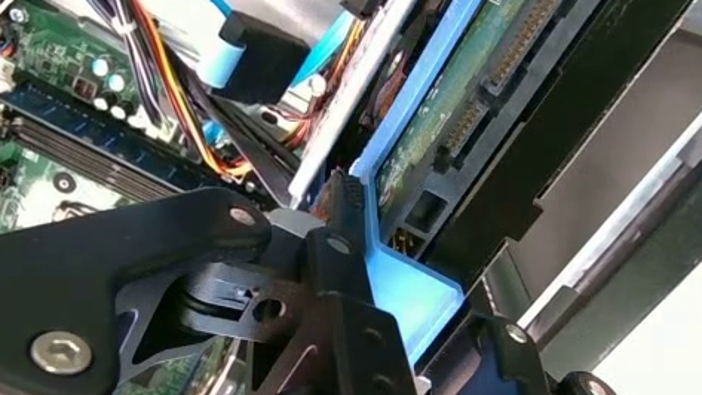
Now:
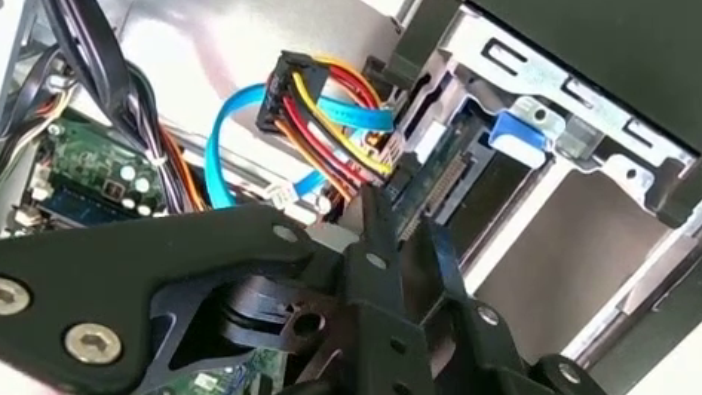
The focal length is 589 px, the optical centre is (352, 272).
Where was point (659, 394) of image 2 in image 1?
[692, 351]
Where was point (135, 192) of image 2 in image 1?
[109, 92]
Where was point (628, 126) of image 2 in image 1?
out of view
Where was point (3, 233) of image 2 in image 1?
out of view
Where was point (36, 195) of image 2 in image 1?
out of view
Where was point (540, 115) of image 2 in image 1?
out of view
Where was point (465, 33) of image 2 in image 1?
out of view
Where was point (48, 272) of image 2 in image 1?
on the gripper
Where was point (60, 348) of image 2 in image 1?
on the gripper
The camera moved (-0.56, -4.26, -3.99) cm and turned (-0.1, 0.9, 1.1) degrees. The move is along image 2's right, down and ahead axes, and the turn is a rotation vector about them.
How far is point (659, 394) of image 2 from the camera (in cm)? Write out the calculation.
Same point in image 1: (692, 351)
Lens distortion: small
Without the rotation = (692, 351) rotated by (0.1, -0.9, -1.1) degrees = (681, 343)
Shift in y = 343 - 394 = -51 px
Pixels from centre = 343 - 272 = 71 px
Depth = (focal length * move down - pixels from centre * move ahead) / shift = (589 * (-4.26) - 71 * (-3.99)) / (-51) = (-2509.14 - (-283.29)) / (-51) = -2225.85 / (-51) = 43.6 cm
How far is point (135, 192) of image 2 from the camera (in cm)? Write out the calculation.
Same point in image 1: (109, 92)
Lens distortion: small
Without the rotation = (109, 92) rotated by (0.1, -0.9, -1.1) degrees = (95, 94)
Shift in y = 94 - 192 = -98 px
Pixels from centre = 94 - 272 = -178 px
Depth = (focal length * move down - pixels from centre * move ahead) / shift = (589 * (-4.26) - (-178) * (-3.99)) / (-98) = (-2509.14 - 710.22) / (-98) = -3219.36 / (-98) = 32.9 cm
